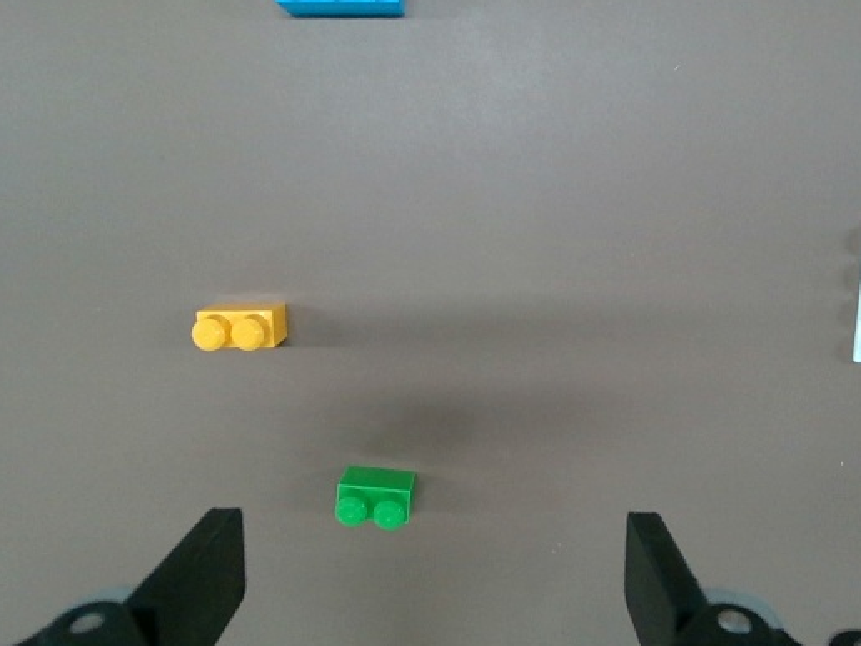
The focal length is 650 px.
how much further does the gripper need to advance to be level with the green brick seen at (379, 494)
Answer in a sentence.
Counting only the direction the gripper points, the green brick seen at (379, 494) is ahead of the jaw tips by 37.0 cm.
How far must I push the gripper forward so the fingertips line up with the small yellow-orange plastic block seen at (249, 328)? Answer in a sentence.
The approach-axis offset between the TCP and the small yellow-orange plastic block seen at (249, 328) is 35.0 cm.
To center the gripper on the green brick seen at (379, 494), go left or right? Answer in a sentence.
Relative to the gripper, the green brick seen at (379, 494) is on the left.
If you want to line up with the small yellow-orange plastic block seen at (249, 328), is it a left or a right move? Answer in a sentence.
In the photo, the small yellow-orange plastic block seen at (249, 328) is found to the left of the gripper.
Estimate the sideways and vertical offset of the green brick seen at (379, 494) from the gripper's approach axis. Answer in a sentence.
The in-plane displacement from the gripper axis to the green brick seen at (379, 494) amounts to 7.5 cm left and 15.2 cm down.
